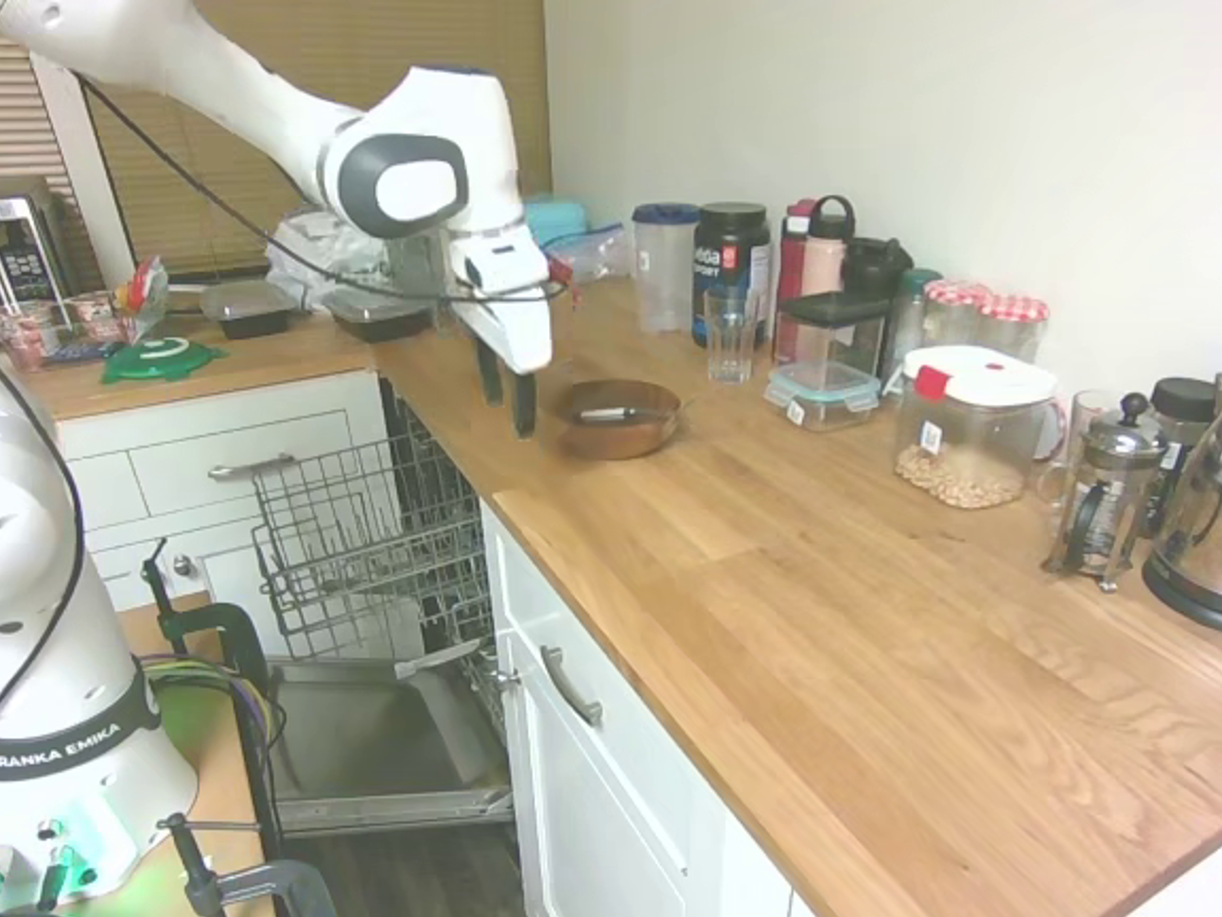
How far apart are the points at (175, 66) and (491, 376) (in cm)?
39.9
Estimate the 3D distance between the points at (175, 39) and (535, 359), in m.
0.354
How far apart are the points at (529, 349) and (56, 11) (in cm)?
39.6
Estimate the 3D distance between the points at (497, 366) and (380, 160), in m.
0.292
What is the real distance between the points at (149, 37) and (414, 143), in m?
0.188
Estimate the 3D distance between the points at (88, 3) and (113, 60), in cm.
3.9
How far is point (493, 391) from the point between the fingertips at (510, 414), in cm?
4.2
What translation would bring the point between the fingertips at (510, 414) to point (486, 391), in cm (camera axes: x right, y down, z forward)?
-2.9, -2.8, 1.7
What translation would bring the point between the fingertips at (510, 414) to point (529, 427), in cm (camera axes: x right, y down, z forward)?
2.6, 1.8, -3.7
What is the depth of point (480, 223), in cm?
74.4
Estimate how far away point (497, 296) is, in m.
0.744
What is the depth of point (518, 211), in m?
0.764
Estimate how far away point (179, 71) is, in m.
0.621
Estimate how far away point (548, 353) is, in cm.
77.7
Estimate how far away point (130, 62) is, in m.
0.546
